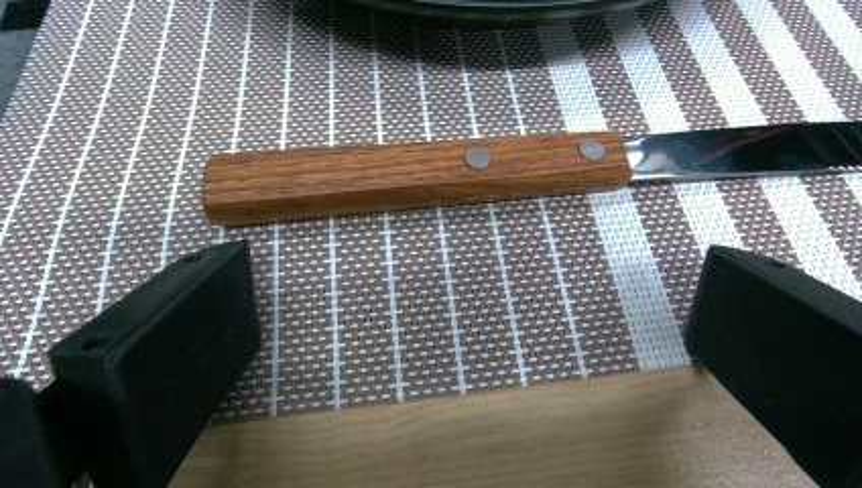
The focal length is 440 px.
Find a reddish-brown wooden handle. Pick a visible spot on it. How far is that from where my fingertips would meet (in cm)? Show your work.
Where the fingertips would meet: at (468, 273), depth ≈ 11.4 cm
Reddish-brown wooden handle: at (303, 184), depth ≈ 9.7 cm
Ahead = object depth - fingertip depth = 9.7 - 11.4 = -1.7 cm
Right of the fingertips ≈ -3.7 cm
Down from the fingertips ≈ -2.1 cm
Total distance = √(ahead² + right² + down²) = √((-1.7)² + (-3.7)² + (-2.1)²) = 4.6 cm
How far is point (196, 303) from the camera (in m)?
0.067
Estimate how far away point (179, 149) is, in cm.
11.4
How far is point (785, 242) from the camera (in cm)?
10.4
